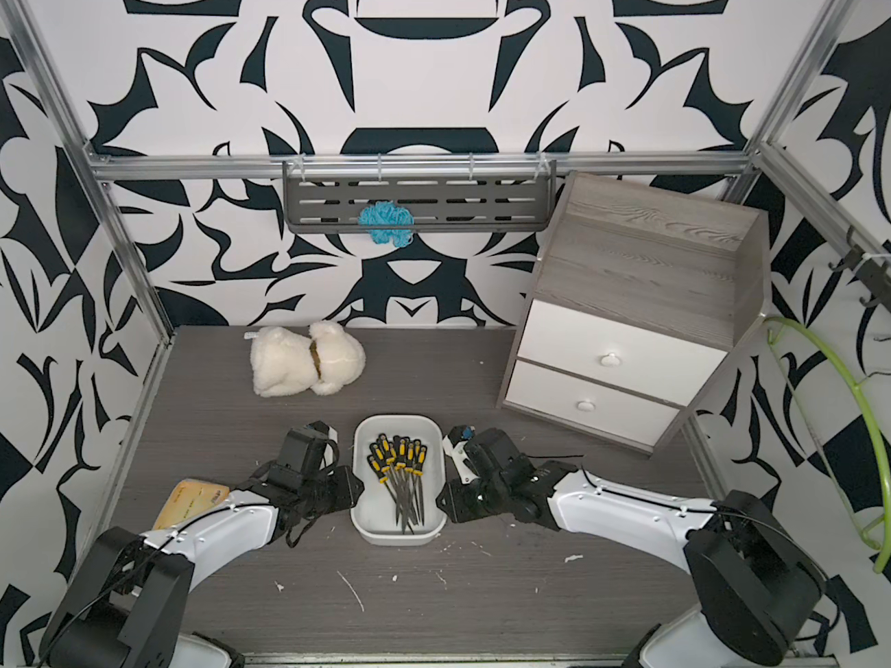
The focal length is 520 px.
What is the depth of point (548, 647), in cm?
80.2
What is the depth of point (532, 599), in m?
0.852
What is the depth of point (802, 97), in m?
0.846
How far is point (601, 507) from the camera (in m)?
0.571
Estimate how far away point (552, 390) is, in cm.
94.4
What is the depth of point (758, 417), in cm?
94.9
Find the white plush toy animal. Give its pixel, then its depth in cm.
(284, 362), 101.0 cm
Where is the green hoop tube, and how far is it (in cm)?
(776, 320), 87.3 cm
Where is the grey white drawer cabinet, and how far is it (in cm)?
(638, 294), 84.4 cm
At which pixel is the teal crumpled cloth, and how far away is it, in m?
(380, 212), 0.923 m
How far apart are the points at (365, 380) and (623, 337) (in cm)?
51.2
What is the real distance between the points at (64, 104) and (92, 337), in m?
0.397
